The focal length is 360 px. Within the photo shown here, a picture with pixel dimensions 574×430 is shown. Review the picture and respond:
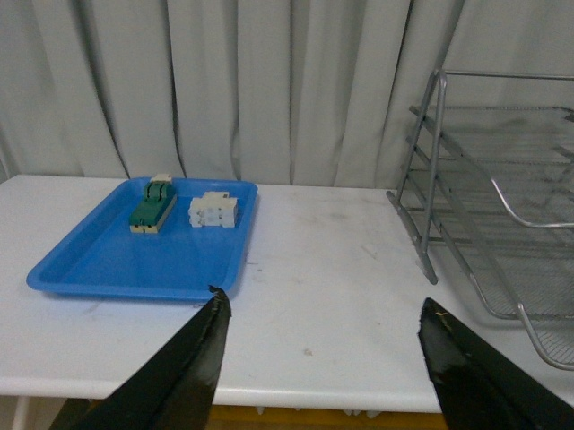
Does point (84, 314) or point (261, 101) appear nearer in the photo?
point (84, 314)

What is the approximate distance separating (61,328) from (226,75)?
460mm

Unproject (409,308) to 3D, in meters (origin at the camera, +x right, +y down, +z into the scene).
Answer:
(0.160, 0.115, 0.465)

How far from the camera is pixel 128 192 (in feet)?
2.252

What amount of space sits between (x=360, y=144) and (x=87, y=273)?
51.5 cm

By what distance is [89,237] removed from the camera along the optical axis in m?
0.555

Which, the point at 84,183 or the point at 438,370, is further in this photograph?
the point at 84,183

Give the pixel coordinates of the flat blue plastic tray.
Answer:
[135, 270]

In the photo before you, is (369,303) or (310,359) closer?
(310,359)

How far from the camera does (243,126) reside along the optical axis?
676mm

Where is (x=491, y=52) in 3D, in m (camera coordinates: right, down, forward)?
(0.339, -0.279, 0.588)

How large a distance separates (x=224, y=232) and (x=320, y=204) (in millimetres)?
201

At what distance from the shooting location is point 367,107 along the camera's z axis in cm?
64.7

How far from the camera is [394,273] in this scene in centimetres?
52.4

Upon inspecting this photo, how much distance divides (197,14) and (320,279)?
46.2 centimetres

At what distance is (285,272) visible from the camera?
20.40 inches

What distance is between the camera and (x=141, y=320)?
1.419 feet

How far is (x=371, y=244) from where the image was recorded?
58.5 cm
